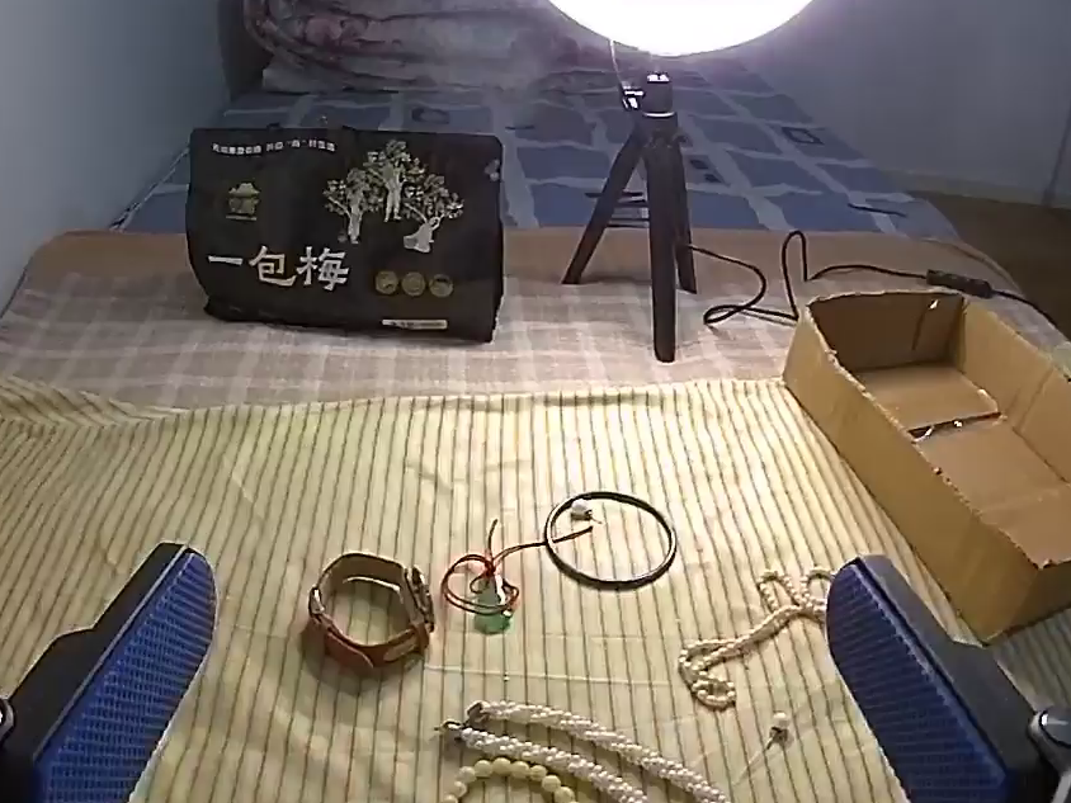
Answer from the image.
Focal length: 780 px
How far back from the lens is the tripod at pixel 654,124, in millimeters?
Approx. 541 mm.
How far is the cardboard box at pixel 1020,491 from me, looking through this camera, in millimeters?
Approx. 428 mm.
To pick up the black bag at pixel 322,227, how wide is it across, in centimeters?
Approx. 14.4 cm.
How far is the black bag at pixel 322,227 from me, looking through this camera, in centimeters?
Approx. 54.7 cm.
